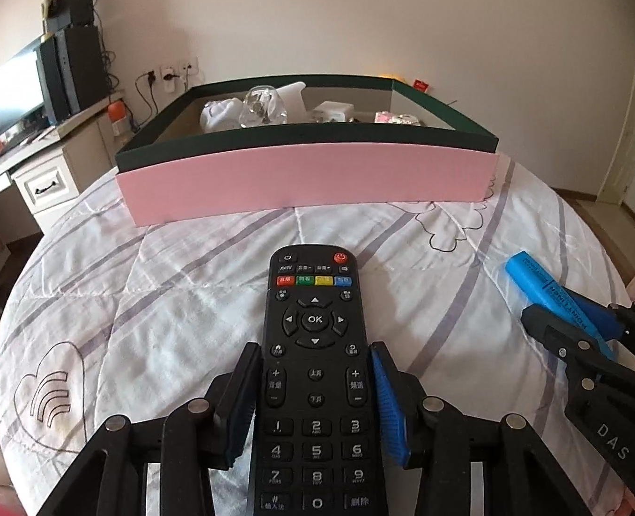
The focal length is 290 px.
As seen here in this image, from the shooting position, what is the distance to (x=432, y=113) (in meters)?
0.259

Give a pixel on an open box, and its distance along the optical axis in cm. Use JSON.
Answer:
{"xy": [310, 188], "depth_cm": 18.6}

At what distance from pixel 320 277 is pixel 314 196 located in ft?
0.251

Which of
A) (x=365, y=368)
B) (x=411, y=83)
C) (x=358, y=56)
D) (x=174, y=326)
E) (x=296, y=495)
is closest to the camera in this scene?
(x=296, y=495)

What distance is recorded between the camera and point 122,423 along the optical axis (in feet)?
0.188

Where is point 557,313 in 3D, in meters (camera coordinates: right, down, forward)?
(0.132, 0.027, 0.115)

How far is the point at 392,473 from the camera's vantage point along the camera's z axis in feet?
0.259

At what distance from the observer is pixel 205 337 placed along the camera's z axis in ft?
0.389

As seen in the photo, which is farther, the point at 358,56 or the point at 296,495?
the point at 358,56

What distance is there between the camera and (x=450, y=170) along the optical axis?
188 mm

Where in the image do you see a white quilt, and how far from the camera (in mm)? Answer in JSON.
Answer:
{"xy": [169, 268], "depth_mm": 149}

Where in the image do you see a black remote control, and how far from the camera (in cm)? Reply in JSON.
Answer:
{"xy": [315, 404], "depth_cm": 9.0}

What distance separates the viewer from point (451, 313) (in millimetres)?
131

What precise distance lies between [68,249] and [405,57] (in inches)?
55.68

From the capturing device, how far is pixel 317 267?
0.138m

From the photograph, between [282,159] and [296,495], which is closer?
[296,495]

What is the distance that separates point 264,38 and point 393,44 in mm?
561

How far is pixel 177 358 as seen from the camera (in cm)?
11.0

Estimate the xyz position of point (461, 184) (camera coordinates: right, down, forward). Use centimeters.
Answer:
(11.0, -5.8, 19.8)

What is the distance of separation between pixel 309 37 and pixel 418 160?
3.810 feet
